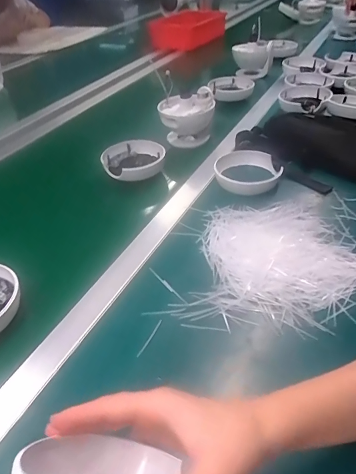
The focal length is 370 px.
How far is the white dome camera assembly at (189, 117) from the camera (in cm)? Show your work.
Edges: (200, 87), (199, 146)
Actual size ~ 12.7 cm
Size in pixels = sqrt((200 - 199)**2 + (146 - 87)**2) = 59 px
Depth = focal length * actual size / size in pixels = 370 * 12.7 / 59 = 79.6 cm
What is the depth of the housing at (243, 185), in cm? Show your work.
Edges: (214, 171), (283, 171)
Actual size ~ 12.6 cm
Size in pixels = 283 - 214 = 69 px
Depth = focal length * actual size / size in pixels = 370 * 12.6 / 69 = 67.6 cm
